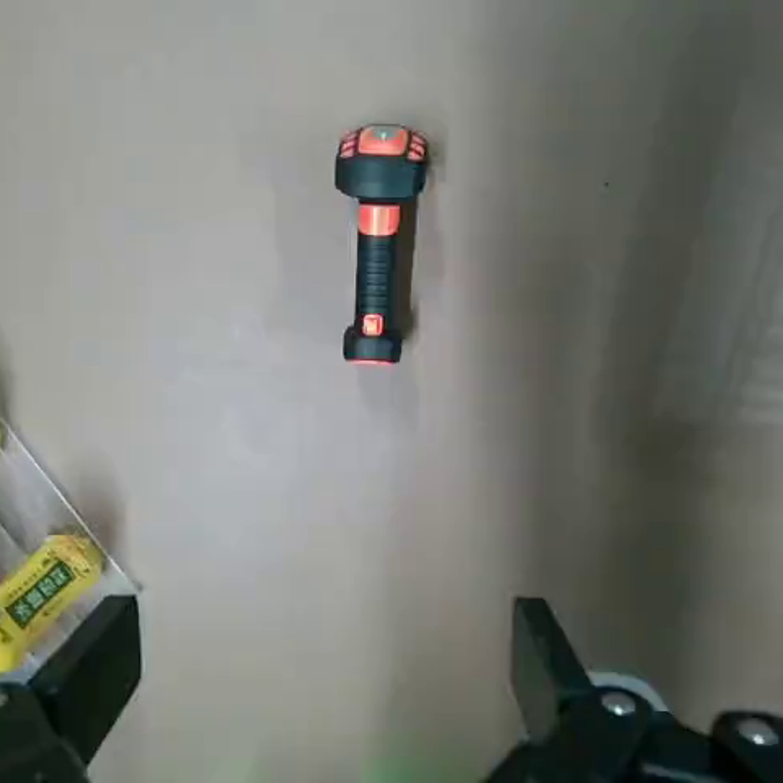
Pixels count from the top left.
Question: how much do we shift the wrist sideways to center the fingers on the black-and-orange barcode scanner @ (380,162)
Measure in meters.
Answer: right: 0.015 meters

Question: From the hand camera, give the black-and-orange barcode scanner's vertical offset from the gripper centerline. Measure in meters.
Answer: up: 0.184 meters

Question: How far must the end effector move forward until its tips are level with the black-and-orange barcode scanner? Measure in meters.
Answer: 0.330 meters

